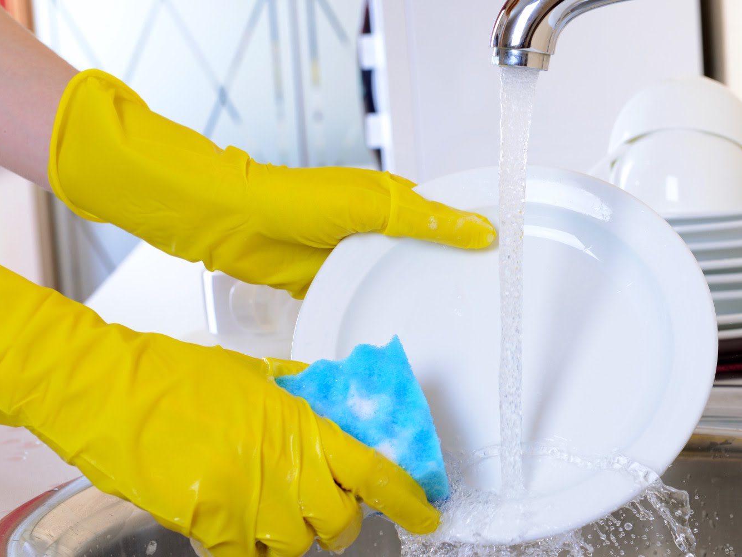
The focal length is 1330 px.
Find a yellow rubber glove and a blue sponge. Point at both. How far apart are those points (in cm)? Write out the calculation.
Yellow rubber glove: pixel (224, 194), depth ≈ 77.4 cm
Blue sponge: pixel (377, 408), depth ≈ 63.6 cm
Difference in the image plane ≈ 15.3 cm
Depth difference = 77.4 - 63.6 = 13.8 cm
Distance = sqrt(difference in the image plane^2 + depth difference^2) = sqrt(15.3^2 + 13.8^2) = 20.6 cm
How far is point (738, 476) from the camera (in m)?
0.76
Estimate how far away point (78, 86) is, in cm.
77.2
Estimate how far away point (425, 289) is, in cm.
74.2
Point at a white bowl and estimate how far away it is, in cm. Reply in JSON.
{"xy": [573, 338], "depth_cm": 72.6}
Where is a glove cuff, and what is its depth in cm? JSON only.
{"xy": [62, 121], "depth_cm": 76.9}
